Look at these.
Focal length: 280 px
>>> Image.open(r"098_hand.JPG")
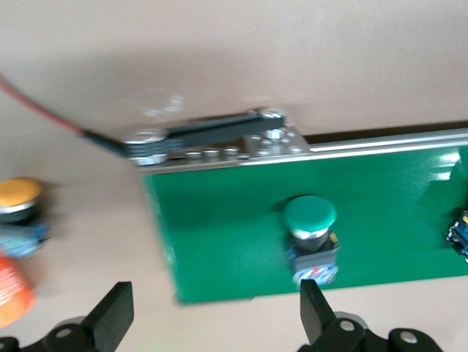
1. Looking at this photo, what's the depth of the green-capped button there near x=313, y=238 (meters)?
Around 0.228 metres
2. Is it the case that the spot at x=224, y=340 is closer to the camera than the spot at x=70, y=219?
No
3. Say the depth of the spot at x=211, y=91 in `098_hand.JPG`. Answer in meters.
Around 0.253 metres
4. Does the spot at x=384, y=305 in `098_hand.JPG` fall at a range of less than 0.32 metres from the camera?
No
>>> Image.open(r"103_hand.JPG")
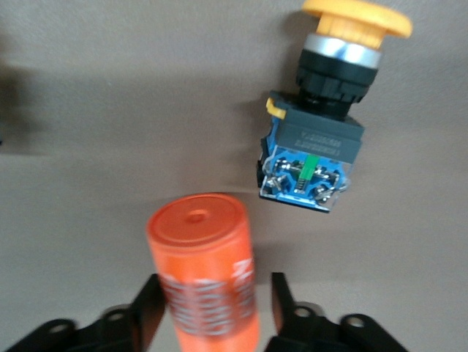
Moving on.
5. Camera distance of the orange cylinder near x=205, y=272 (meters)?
Around 0.111 metres
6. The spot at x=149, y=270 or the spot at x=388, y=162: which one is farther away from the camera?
The spot at x=149, y=270
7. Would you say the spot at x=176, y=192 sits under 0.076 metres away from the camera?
No
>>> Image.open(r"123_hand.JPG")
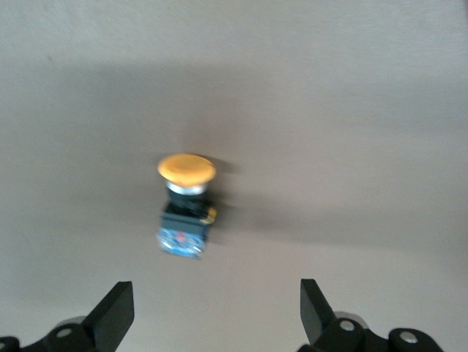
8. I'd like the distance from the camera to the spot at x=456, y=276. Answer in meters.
Around 0.238 metres
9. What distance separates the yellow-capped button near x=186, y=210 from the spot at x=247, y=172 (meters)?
Around 0.055 metres
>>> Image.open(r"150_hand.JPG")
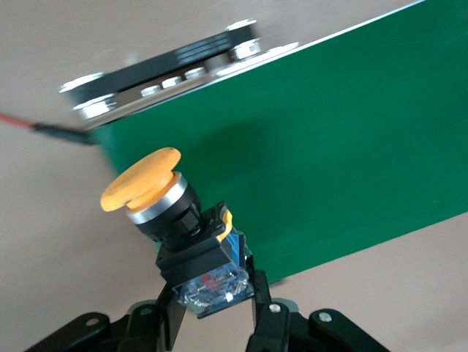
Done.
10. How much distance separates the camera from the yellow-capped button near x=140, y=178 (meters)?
Around 0.110 metres
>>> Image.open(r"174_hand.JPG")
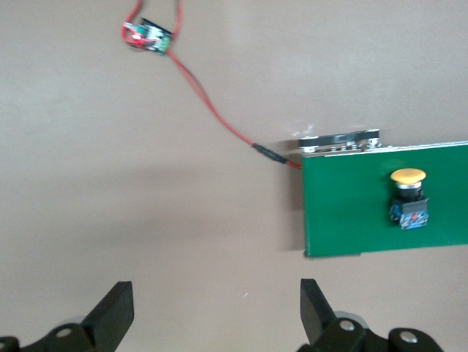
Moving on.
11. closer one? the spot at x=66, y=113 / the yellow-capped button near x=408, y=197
The yellow-capped button near x=408, y=197
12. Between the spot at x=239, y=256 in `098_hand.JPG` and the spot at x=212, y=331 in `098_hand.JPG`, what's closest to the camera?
The spot at x=239, y=256 in `098_hand.JPG`
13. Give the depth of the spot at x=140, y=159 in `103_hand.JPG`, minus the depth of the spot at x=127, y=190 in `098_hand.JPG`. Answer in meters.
-0.155 metres
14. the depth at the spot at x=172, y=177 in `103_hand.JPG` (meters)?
Around 0.147 metres
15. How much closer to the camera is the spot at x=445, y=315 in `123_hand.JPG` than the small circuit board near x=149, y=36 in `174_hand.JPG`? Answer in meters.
0.149 metres
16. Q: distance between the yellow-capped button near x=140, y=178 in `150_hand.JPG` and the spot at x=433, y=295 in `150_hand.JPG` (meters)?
Around 0.370 metres
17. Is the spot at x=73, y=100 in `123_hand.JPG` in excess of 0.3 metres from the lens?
No
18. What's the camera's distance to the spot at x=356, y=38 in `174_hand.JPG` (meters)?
Around 0.413 metres
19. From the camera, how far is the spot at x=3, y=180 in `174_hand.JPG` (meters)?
Around 0.463 metres
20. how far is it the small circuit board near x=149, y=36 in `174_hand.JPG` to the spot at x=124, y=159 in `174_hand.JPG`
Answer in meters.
Around 0.187 metres
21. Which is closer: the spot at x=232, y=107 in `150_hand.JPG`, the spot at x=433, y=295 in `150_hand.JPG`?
The spot at x=232, y=107 in `150_hand.JPG`
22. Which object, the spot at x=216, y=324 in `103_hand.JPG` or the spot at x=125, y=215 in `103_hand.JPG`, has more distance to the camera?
The spot at x=125, y=215 in `103_hand.JPG`
